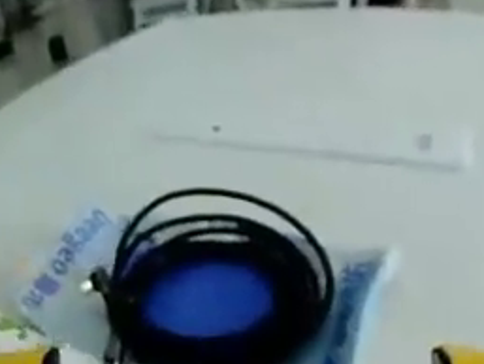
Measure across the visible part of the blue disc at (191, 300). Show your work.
Actual size ≈ 6.5 cm
Edges: (145, 300), (272, 300)
Size in the image = 272 - 145 = 127 px
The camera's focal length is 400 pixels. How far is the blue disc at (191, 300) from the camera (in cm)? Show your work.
Distance = focal length × actual size / size in the image = 400 × 6.5 / 127 = 20.5 cm
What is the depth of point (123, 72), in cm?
65.7
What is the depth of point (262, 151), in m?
0.34
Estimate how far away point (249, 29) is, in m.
0.76
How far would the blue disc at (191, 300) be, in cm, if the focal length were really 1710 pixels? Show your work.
Distance = focal length × actual size / size in the image = 1710 × 6.5 / 127 = 87.5 cm
